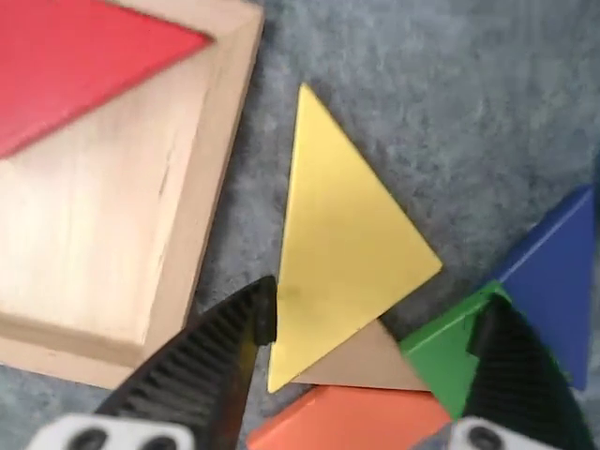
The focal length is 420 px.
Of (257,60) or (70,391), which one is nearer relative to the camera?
(257,60)

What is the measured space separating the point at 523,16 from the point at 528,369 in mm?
93

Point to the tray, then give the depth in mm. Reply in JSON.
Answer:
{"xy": [202, 226], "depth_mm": 123}

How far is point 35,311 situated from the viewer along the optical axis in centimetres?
13.8

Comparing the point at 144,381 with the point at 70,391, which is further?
the point at 70,391

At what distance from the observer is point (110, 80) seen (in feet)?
0.369

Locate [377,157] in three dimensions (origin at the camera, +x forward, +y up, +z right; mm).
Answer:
(128, 19, 25)

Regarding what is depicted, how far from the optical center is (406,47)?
120 millimetres

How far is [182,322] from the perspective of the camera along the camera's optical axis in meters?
0.131

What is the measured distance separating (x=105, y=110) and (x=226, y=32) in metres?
0.042

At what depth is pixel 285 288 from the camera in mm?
134

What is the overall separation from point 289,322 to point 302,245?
2.6 cm

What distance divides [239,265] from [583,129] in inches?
4.40

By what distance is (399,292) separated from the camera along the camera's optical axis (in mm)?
132

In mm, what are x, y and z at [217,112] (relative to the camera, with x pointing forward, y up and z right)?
(115, 29, -21)

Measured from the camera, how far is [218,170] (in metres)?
0.119

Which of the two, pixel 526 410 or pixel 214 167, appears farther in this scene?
pixel 214 167

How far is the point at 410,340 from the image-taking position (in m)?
0.133
